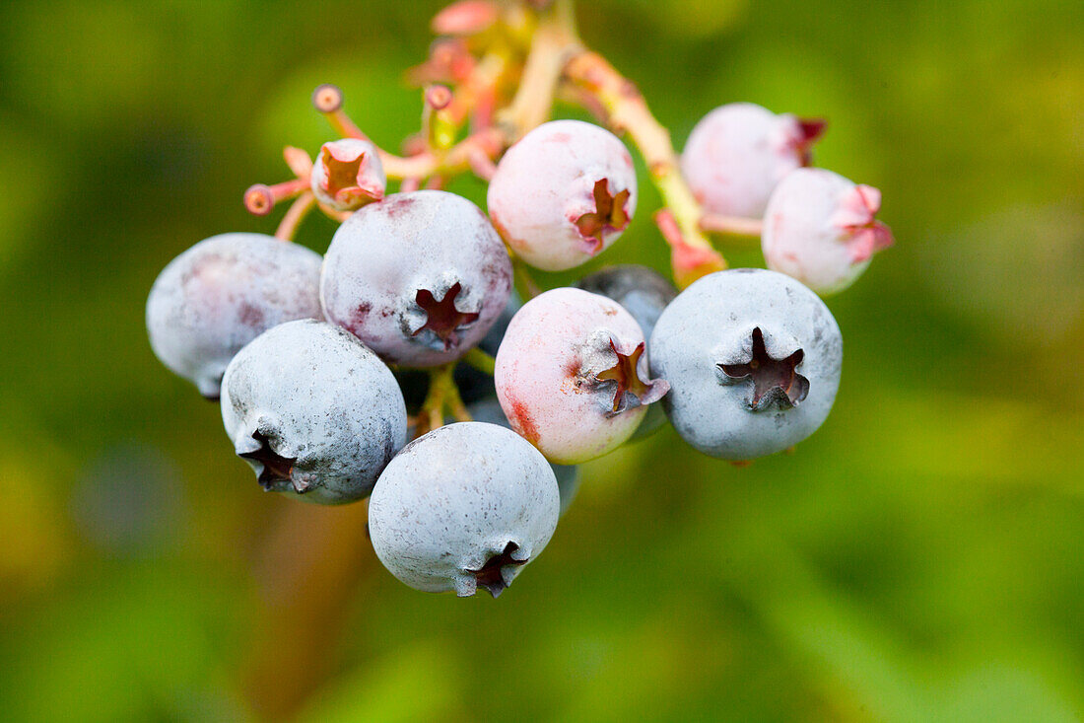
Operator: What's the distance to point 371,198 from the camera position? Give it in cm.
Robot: The range from the camera to point 371,198 is 8.4 centimetres.
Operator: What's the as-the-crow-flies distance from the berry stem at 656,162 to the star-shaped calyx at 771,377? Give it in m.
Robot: Between the berry stem at 656,162 and the star-shaped calyx at 771,377, the distance is 0.026 metres.
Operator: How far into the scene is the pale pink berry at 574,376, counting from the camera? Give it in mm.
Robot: Measured from the camera, the pale pink berry at 574,376 is 78 millimetres away.
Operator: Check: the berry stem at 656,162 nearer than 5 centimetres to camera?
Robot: No
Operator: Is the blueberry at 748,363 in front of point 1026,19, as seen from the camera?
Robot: Yes
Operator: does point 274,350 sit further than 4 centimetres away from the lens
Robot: Yes
